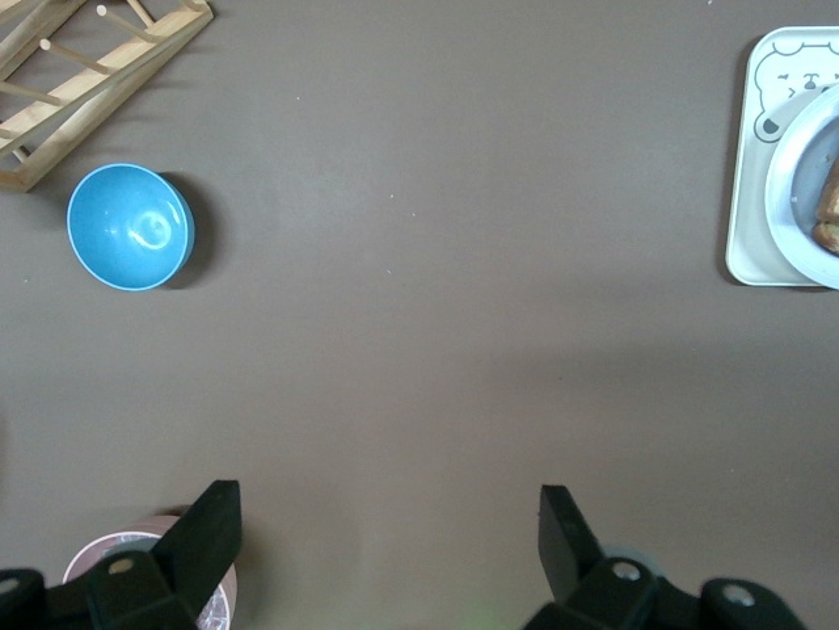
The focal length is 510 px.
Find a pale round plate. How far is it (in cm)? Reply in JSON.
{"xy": [808, 147], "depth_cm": 53.0}
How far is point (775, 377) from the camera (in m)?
0.594
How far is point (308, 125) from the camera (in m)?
0.567
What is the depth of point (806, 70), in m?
0.535
